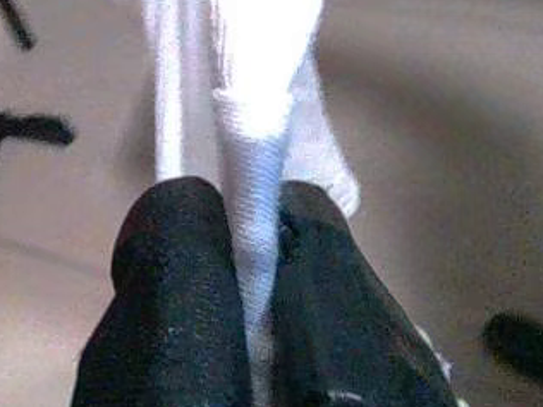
What is the distance between the camera and the spot at (131, 234)?
Answer:
7.3 centimetres.
From the camera's viewpoint, is the spot at (416, 172) closer in than the spot at (193, 346)?
Answer:
No.
How far from the camera would you say the spot at (217, 91) is?
Answer:
7.5 centimetres.
